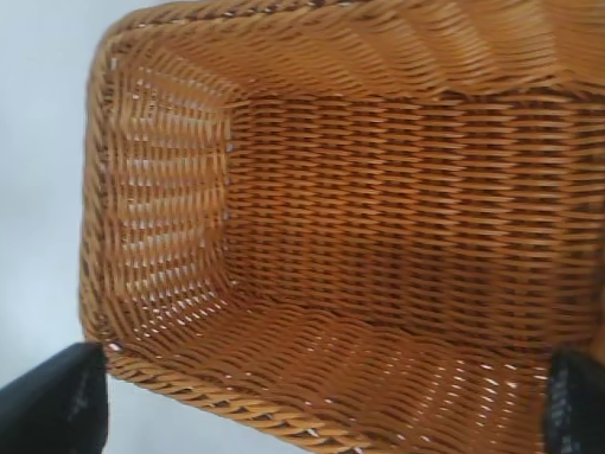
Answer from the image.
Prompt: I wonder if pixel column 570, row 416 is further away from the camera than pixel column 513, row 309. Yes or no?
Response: No.

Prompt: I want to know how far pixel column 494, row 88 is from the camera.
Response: Looks like 26.5 cm.

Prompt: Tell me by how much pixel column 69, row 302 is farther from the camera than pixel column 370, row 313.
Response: Estimated 17.5 cm.

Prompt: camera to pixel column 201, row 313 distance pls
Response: I'd estimate 35.5 cm.

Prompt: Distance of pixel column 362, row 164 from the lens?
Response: I'd estimate 31.5 cm.

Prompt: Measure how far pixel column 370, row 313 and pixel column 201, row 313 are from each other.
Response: 10.2 cm

